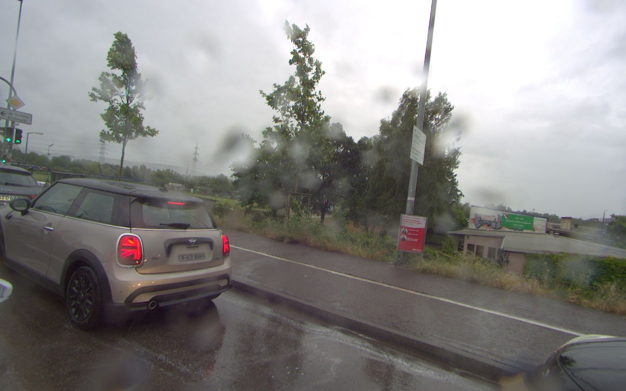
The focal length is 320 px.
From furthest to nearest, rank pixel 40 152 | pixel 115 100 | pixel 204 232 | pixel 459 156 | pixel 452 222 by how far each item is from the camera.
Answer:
pixel 452 222, pixel 459 156, pixel 40 152, pixel 115 100, pixel 204 232

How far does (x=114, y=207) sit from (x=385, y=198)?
3118 cm

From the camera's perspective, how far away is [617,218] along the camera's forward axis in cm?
7214

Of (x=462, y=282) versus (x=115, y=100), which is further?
(x=115, y=100)

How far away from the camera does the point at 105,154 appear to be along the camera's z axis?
69.2 ft

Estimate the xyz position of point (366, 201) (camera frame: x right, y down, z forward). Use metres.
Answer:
(5.75, -0.32, 35.48)

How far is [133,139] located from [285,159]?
437 inches

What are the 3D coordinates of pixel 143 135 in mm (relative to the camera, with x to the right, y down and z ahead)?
(-8938, -3482, 16840)

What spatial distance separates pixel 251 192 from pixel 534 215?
41.1 meters

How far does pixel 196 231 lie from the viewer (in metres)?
3.78

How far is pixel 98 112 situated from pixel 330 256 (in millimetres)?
19985

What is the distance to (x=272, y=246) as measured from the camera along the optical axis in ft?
28.2

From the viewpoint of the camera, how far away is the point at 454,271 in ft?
24.6

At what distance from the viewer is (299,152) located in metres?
11.1

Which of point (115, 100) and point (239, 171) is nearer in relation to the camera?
point (115, 100)

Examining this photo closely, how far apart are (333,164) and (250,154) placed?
12.0 metres

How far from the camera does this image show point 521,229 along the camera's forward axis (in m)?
48.3

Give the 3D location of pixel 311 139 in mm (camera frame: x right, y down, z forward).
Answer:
(-87, -1934, 10031)

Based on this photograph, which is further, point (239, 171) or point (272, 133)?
point (239, 171)

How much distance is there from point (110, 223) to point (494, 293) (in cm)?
661

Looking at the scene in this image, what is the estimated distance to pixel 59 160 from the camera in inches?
776

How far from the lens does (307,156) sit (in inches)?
460

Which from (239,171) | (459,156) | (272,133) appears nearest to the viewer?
(272,133)
